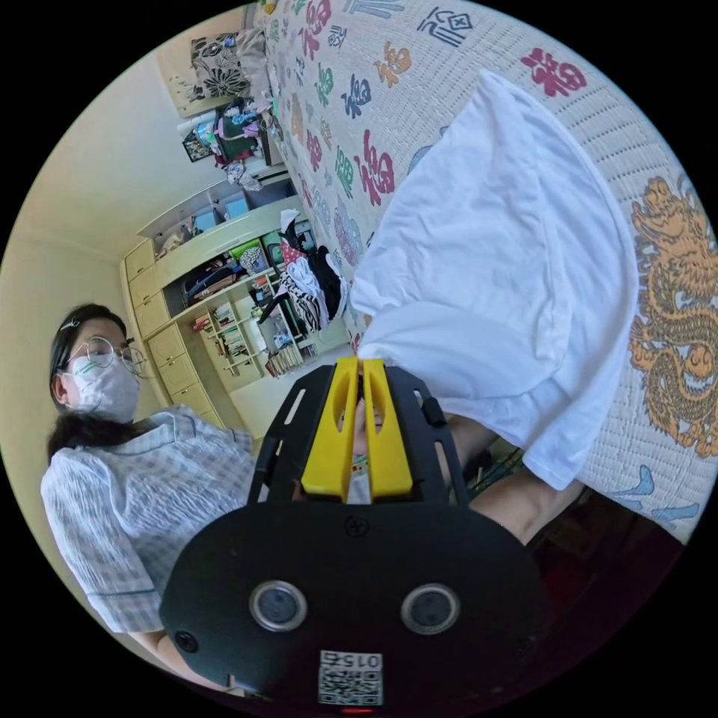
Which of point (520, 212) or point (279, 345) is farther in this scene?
point (279, 345)

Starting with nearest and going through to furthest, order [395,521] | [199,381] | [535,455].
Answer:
1. [395,521]
2. [535,455]
3. [199,381]

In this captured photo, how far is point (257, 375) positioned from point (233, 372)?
0.317 meters

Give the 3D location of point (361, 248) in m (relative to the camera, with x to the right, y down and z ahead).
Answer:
(0.002, -0.230, 0.385)

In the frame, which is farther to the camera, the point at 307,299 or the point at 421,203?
the point at 307,299

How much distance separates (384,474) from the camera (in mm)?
62

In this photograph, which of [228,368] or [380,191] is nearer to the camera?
[380,191]

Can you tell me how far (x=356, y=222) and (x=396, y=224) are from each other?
0.163 meters

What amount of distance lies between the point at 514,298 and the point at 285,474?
18.6 centimetres

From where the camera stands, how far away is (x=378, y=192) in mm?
234

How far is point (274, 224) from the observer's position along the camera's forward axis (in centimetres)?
176.7

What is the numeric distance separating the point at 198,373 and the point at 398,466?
8.755 ft

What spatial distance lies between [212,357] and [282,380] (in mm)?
964

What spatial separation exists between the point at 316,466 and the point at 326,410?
2.5cm

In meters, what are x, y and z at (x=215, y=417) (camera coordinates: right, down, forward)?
(-1.701, 0.630, 2.096)

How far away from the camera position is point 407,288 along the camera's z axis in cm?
29.4

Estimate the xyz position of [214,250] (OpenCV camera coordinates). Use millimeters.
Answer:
(-1485, -1154, 1655)

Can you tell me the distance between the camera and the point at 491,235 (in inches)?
5.04

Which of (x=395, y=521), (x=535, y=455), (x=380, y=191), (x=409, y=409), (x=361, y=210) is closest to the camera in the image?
(x=395, y=521)

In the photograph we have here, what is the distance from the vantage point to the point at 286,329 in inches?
83.55

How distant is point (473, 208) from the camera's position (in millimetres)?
127

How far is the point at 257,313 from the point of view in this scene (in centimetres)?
223.9

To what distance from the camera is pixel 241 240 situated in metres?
1.714
